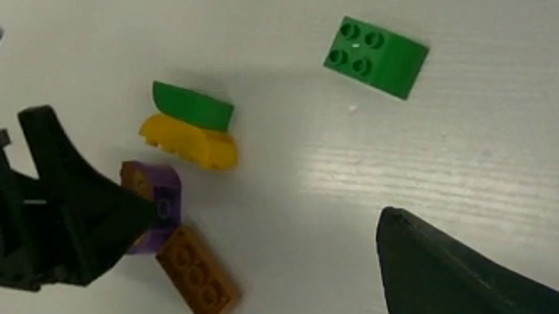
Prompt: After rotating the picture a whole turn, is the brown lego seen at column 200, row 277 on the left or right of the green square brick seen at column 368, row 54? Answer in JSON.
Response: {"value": "left"}

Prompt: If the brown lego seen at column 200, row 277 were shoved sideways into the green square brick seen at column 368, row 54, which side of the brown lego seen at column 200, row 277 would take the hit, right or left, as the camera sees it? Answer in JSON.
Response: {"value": "right"}

